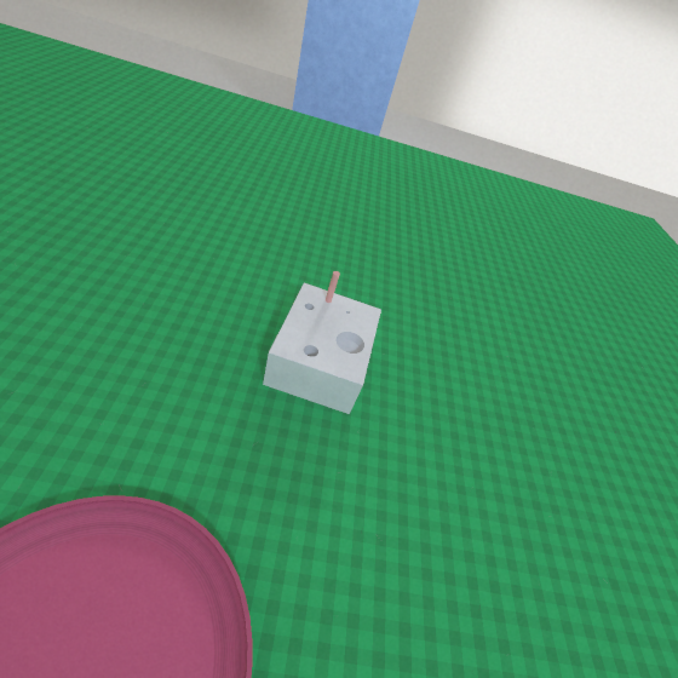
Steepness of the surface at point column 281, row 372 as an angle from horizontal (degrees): 90 degrees
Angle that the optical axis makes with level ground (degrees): 45 degrees
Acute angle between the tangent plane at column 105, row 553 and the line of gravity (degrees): 90 degrees
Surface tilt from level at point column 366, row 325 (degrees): 0 degrees
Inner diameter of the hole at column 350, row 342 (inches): 1 in
